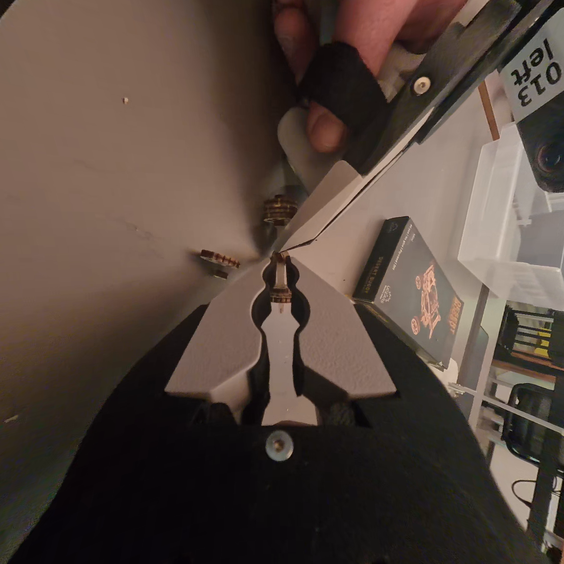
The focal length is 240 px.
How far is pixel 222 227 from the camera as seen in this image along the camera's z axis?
14.2cm

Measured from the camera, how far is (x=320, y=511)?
0.041m

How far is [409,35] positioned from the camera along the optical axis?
117 millimetres

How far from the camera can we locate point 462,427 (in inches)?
2.22

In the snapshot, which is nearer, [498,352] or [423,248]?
[423,248]

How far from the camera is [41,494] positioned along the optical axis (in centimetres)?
10.5

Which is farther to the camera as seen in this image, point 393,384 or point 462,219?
point 462,219

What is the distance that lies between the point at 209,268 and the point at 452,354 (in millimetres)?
416

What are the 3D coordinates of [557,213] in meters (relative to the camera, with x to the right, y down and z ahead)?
(0.546, -0.136, 0.468)

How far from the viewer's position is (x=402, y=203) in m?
0.254

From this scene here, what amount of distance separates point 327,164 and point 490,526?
13.7 centimetres

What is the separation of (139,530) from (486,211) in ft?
1.466

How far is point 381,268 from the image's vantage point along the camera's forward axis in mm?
212

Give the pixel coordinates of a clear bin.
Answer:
(512, 198)

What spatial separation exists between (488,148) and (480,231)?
0.445 ft

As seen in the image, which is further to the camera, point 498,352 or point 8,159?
point 498,352

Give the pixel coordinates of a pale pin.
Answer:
(280, 274)

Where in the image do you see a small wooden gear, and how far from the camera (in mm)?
[280,294], 144 mm

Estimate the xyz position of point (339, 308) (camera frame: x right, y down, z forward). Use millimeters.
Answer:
(22, 11, 93)

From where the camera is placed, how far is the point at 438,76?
3.56 inches
